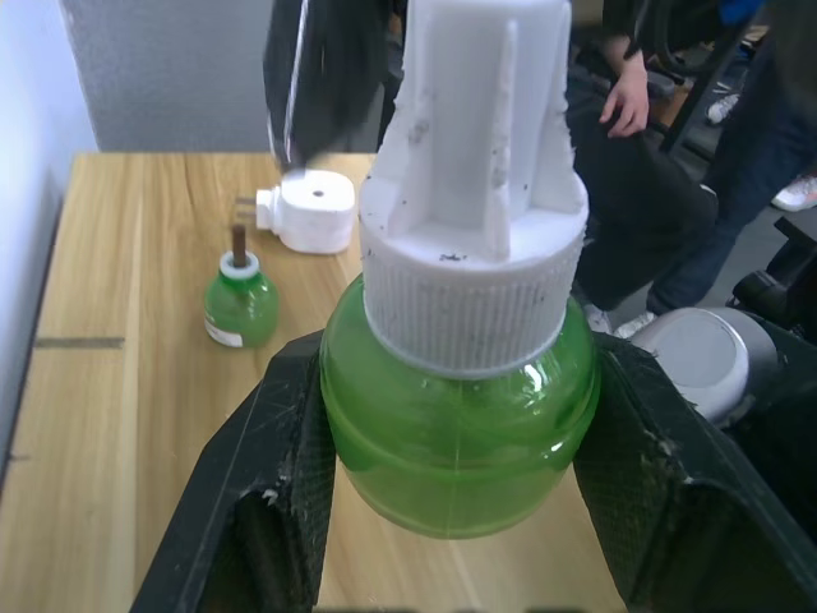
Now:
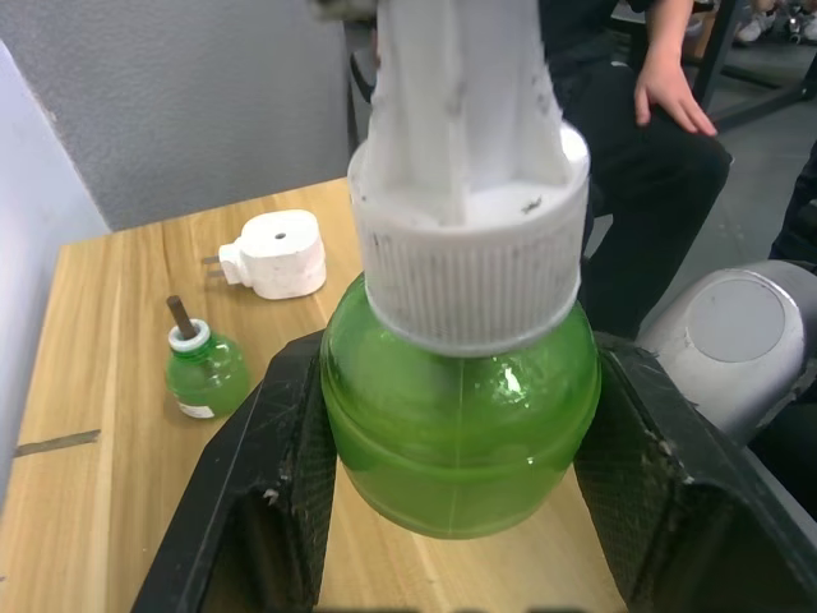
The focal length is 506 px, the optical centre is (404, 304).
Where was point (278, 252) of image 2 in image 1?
[317, 207]
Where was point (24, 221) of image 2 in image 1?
[43, 119]
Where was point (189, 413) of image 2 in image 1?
[218, 339]
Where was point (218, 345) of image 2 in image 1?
[262, 281]
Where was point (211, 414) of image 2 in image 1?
[240, 343]
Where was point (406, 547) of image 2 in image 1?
hidden
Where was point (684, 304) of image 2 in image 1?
[657, 332]
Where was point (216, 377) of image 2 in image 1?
[251, 310]
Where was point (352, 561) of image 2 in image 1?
hidden
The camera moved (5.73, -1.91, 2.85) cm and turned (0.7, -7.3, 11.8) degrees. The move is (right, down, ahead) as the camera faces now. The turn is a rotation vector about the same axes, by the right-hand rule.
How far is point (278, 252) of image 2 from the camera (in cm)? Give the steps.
In image 1: (317, 207)
Lens distortion: small
Without the rotation = (317, 207) rotated by (-0.7, 7.3, -11.8) degrees = (365, 228)
Disparity in x = 365 - 278 = 87 px
Pixels from centre = 365 - 404 = -39 px
Depth = (focal length * move right - pixels from centre * move ahead) / disparity = (506 * 5.73 - (-39) * 2.85) / 87 = (2899.38 - (-111.15)) / 87 = 3010.53 / 87 = 34.6 cm
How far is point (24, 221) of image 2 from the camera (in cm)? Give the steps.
In image 1: (43, 119)
Lens distortion: small
Without the rotation = (43, 119) rotated by (-0.7, 7.3, -11.8) degrees = (107, 205)
Disparity in x = 107 - 24 = 83 px
Pixels from centre = 107 - 404 = -297 px
Depth = (focal length * move right - pixels from centre * move ahead) / disparity = (506 * 5.73 - (-297) * 2.85) / 83 = (2899.38 - (-846.45)) / 83 = 3745.83 / 83 = 45.1 cm
